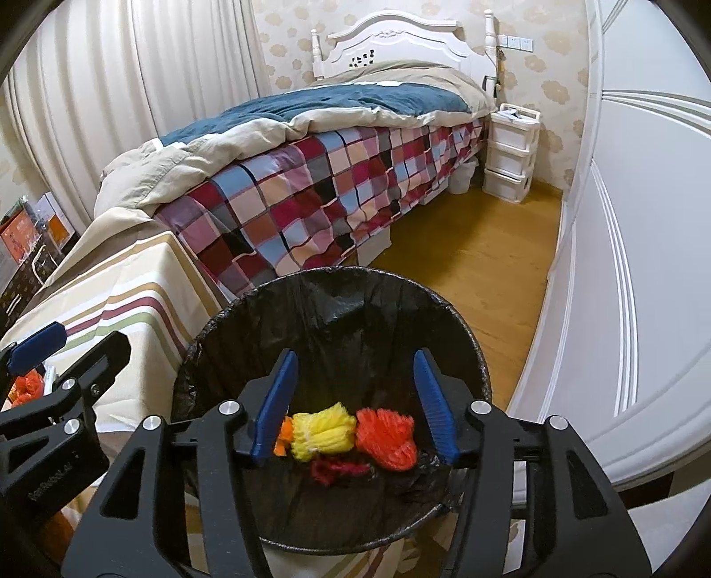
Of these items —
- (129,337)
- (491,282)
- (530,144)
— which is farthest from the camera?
(530,144)

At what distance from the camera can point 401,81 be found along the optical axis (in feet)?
3.938

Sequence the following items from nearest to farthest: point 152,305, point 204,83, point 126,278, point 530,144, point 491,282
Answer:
point 152,305, point 126,278, point 491,282, point 530,144, point 204,83

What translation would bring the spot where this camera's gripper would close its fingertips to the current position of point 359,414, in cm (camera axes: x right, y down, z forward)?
(0.2, 9.4, 13.3)

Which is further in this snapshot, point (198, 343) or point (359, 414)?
point (359, 414)

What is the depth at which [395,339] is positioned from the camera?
281 mm

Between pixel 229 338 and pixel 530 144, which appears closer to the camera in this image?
pixel 229 338

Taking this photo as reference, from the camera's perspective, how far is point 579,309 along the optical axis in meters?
0.404

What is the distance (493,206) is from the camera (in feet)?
4.596

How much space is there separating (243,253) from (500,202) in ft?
4.880

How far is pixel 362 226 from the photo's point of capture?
781 mm

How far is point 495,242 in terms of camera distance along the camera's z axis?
3.864 feet

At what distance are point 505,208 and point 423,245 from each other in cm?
65.4

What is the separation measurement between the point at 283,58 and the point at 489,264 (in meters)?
2.432

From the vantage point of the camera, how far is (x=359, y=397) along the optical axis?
293mm

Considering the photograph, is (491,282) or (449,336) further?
(491,282)

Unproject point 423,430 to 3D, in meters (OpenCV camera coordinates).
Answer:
(0.067, 0.145, 0.245)

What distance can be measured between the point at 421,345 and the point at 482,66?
1.859 metres

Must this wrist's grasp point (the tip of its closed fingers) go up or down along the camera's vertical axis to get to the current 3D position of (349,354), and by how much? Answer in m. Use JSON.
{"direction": "down", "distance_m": 0.038}

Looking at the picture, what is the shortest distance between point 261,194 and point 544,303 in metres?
0.965

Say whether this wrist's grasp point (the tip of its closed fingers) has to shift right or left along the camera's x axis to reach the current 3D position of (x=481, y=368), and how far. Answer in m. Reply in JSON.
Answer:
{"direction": "right", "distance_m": 0.095}

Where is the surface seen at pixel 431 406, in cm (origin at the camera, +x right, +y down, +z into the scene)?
(2.7, 4.3, 9.0)

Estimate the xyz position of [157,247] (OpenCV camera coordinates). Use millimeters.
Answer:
(-223, -45, 246)

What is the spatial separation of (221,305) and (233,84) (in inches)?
87.13

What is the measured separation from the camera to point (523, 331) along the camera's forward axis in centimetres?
82.4

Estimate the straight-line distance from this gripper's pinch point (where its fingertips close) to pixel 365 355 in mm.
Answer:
172

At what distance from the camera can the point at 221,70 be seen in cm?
143.9
